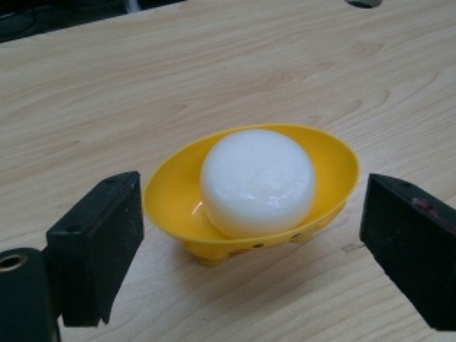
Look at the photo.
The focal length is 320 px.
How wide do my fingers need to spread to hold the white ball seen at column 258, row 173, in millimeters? Roughly 63 mm
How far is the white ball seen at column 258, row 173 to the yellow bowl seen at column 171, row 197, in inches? Roughly 2.2 in
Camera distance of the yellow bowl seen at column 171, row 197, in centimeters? Roughly 19.0 cm
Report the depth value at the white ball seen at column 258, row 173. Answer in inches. Roughly 6.7 in
